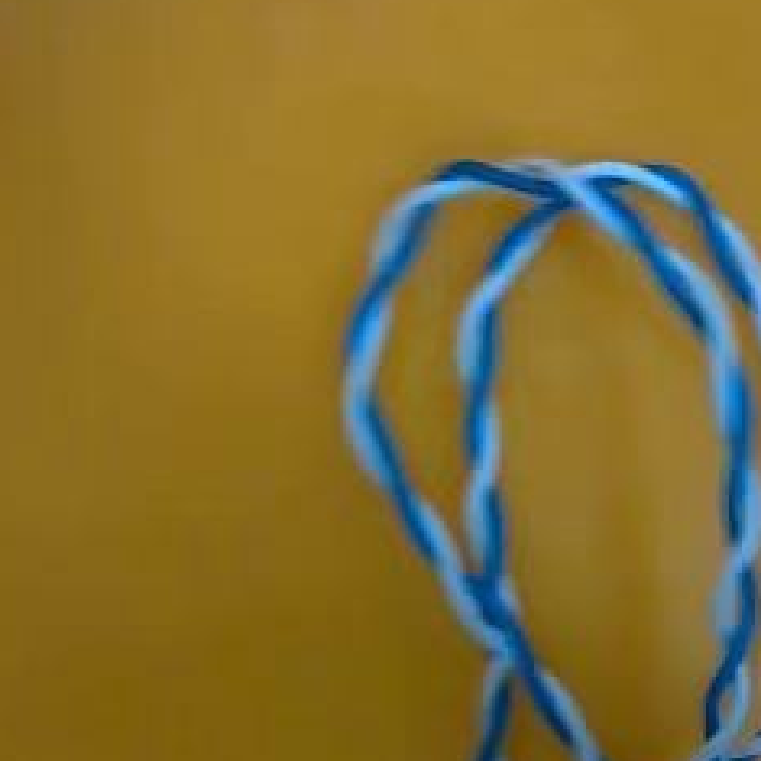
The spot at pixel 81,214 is 0.000 m above the tabletop.
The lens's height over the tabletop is 0.097 m.
